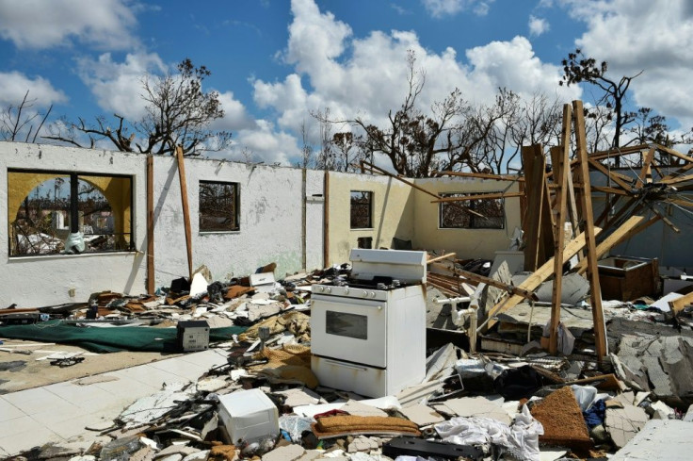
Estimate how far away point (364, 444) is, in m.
3.918
